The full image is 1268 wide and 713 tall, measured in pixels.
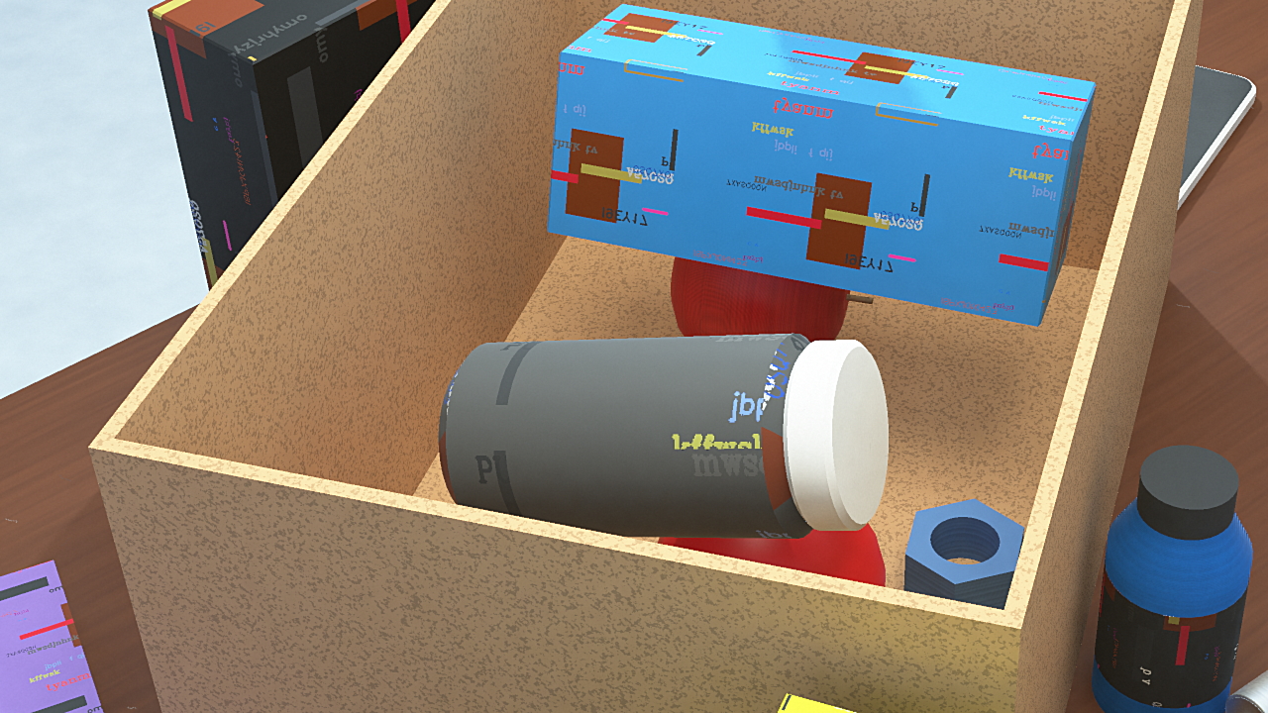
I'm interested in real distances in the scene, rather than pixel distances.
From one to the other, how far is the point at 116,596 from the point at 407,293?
0.508 ft

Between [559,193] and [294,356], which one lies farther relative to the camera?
[559,193]

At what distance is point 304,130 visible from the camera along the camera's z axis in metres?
0.808

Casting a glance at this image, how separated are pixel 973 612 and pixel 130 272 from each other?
1574 mm

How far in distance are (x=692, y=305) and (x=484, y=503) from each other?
187 millimetres

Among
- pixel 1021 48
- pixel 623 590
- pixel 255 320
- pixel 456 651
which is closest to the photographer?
pixel 623 590

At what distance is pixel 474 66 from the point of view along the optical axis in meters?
0.825

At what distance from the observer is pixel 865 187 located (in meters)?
0.755

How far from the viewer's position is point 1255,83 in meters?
1.034

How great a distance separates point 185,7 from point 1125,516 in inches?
15.13

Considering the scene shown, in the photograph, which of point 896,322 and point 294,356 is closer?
point 294,356

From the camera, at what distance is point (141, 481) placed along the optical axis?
61.2 cm

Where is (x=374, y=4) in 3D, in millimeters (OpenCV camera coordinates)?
(-95, -129, 808)

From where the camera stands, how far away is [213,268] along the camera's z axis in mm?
880

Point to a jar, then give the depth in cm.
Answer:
(670, 435), 64.9 cm

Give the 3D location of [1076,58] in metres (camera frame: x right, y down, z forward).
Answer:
(0.174, -0.117, 0.864)

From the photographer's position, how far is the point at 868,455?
2.173ft

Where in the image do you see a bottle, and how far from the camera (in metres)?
(1173, 589), 0.686 metres

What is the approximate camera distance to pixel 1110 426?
0.728 metres
